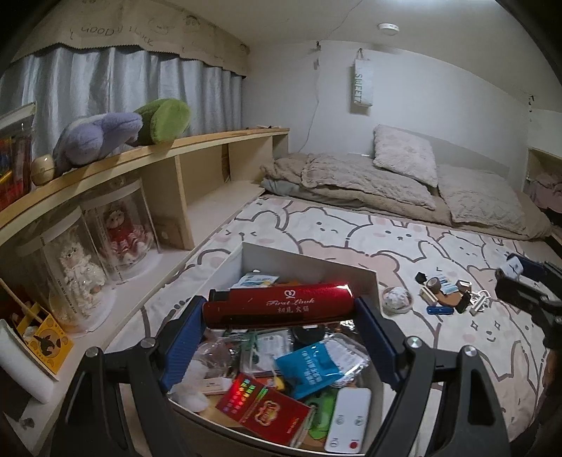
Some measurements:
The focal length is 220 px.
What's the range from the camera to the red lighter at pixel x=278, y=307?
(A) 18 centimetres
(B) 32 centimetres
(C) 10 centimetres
(C) 10 centimetres
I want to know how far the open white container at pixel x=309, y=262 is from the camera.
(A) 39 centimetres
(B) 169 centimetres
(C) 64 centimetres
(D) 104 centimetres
(A) 39 centimetres
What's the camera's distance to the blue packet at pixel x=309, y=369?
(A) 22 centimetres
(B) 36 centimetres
(A) 22 centimetres
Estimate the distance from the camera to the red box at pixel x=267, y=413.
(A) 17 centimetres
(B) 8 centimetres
(A) 17 centimetres
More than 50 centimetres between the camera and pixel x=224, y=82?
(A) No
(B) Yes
(B) Yes
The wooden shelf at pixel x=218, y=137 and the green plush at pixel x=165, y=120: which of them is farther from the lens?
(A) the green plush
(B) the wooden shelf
(B) the wooden shelf
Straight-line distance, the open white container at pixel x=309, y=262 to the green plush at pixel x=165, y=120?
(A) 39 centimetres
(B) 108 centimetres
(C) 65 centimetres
(A) 39 centimetres
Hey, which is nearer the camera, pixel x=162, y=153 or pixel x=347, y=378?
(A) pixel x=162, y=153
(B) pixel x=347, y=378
(B) pixel x=347, y=378
